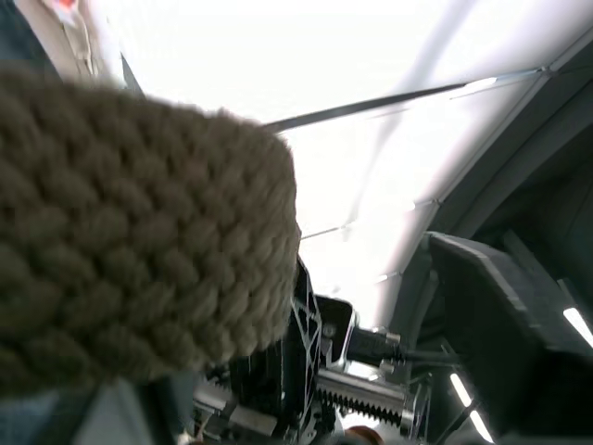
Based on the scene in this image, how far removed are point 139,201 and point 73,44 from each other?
0.676 meters

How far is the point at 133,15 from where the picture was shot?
2.727 feet

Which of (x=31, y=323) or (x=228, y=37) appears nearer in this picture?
(x=31, y=323)

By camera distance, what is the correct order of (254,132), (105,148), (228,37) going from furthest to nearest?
(228,37) > (254,132) > (105,148)

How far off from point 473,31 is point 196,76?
3.317ft

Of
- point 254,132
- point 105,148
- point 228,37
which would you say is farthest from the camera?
point 228,37

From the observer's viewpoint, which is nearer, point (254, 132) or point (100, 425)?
point (100, 425)

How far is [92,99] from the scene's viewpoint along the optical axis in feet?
0.171

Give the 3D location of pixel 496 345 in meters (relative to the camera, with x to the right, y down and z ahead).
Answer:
(0.036, 0.022, 0.065)

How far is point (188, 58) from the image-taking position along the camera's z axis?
3.413ft

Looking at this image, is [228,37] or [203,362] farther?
[228,37]

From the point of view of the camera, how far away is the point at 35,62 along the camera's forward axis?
0.399 meters

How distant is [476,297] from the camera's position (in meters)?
0.074

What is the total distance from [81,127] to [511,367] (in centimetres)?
7.6

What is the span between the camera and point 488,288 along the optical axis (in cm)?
6.9

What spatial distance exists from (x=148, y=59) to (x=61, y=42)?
482mm

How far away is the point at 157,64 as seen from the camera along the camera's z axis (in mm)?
1003

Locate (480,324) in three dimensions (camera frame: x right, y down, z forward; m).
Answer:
(0.036, 0.020, 0.071)

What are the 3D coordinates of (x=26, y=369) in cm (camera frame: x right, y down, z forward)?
(-3.9, 2.1, 5.1)

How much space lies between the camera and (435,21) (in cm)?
121.9

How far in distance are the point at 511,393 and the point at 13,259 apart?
3.04 inches

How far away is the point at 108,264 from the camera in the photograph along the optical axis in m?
0.053
